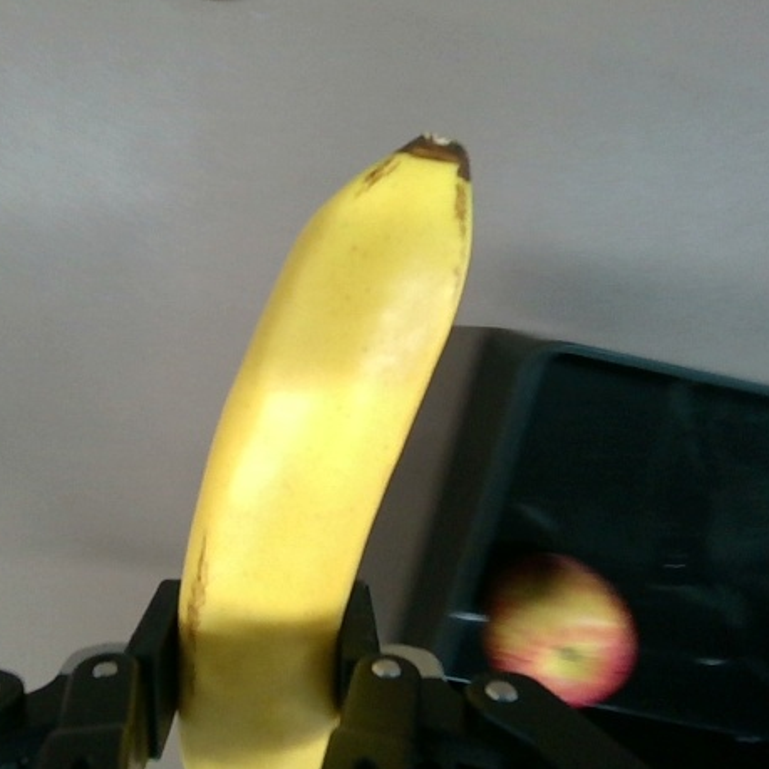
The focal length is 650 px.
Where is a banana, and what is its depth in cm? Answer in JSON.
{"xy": [320, 456], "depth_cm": 12.5}
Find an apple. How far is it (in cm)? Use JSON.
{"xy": [562, 629], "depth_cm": 32.3}
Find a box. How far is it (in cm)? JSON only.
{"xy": [697, 488], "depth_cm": 37.3}
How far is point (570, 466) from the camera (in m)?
0.371
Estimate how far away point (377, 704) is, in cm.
10.5
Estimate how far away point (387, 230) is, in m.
0.120
